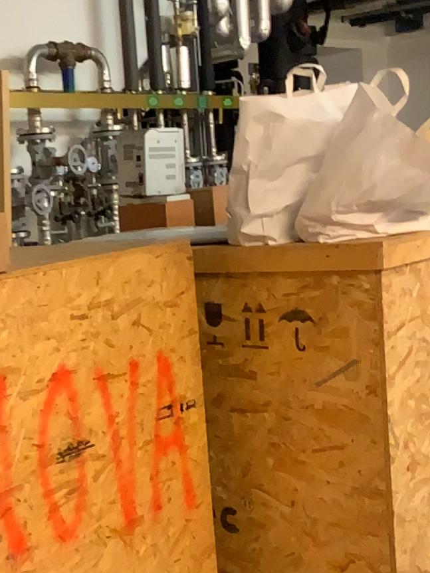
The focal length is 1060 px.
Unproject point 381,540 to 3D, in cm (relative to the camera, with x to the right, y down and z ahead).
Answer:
(41, 64, 266)

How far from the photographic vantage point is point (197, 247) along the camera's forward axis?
9.02 ft

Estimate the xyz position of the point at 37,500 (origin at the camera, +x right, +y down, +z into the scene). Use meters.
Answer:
(-0.37, 0.45, 2.19)

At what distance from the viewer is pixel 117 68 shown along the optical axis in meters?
4.87

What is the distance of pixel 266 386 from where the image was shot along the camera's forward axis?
2.80 metres

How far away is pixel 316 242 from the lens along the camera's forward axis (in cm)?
266

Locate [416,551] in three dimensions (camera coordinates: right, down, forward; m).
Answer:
(0.51, 0.68, 2.73)

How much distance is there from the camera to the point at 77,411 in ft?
7.58

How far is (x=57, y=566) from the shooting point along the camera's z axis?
2.24 metres

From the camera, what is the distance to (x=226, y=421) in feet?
9.37

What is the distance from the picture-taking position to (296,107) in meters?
2.67

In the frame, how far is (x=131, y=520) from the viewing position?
2488 millimetres
